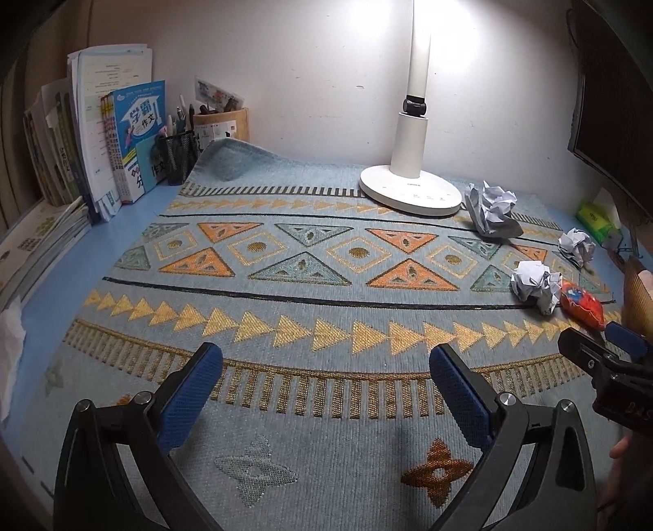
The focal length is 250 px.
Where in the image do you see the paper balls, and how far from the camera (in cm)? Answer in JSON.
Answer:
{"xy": [535, 284], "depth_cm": 16.4}

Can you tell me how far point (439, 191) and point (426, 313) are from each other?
0.735 feet

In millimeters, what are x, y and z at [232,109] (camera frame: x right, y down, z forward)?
(-141, -252, 311)

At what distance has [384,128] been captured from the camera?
37.0 cm

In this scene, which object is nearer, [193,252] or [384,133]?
[193,252]

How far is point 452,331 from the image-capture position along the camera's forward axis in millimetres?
168

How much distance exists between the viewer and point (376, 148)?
395mm

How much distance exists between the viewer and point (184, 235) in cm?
25.5

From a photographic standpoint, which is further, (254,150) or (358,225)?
(254,150)

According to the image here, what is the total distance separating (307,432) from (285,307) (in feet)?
0.303

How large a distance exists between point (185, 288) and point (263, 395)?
120mm

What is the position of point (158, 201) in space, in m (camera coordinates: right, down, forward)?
(-0.267, -0.115, 0.332)

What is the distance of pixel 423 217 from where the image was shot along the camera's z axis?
0.293 meters

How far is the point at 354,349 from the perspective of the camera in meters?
0.158

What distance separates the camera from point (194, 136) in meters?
0.330

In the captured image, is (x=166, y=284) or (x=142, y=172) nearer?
(x=166, y=284)

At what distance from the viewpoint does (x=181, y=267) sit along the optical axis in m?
0.214

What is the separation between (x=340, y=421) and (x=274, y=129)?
1.419 feet
